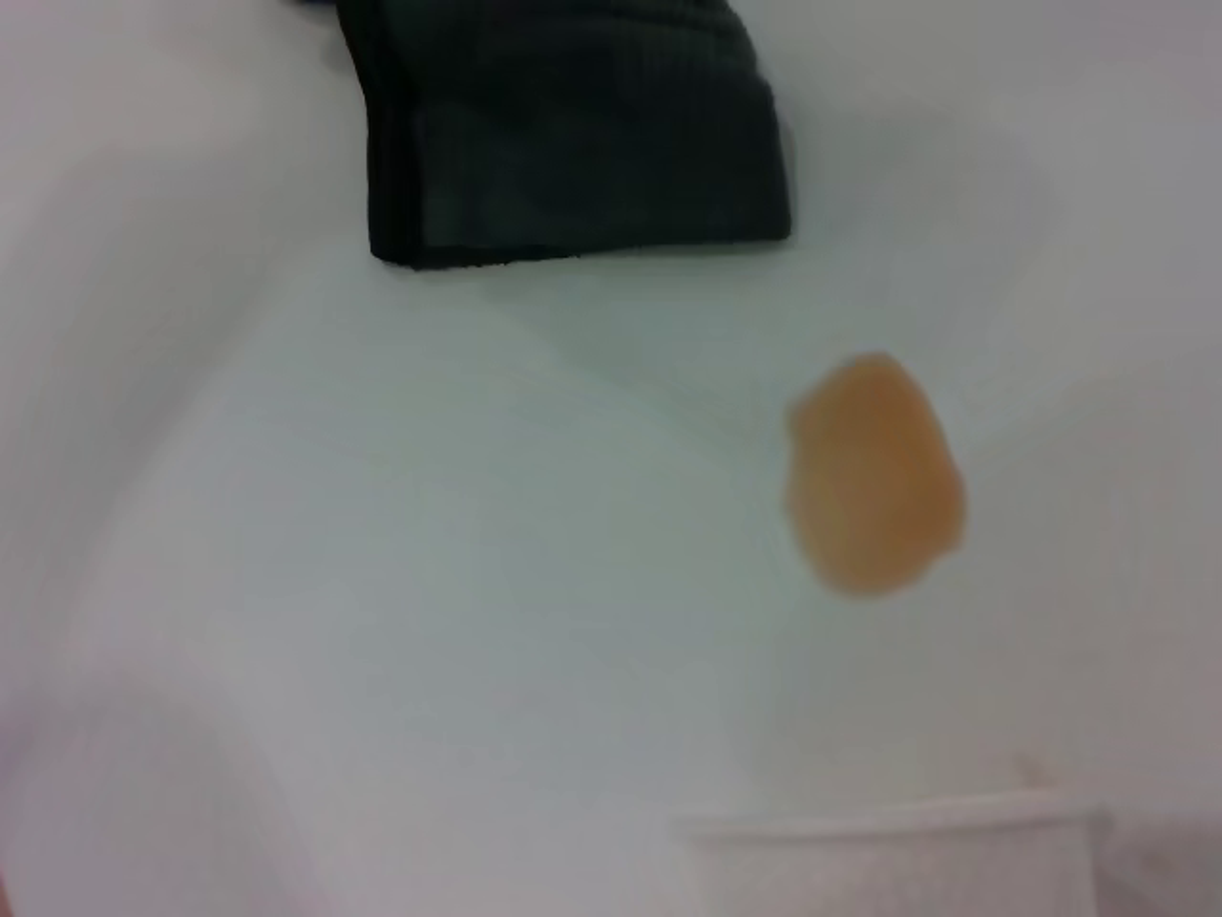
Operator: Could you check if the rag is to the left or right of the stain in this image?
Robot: Left
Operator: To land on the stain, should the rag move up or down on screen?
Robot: Down
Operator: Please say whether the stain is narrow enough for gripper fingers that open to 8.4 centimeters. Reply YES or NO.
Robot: YES
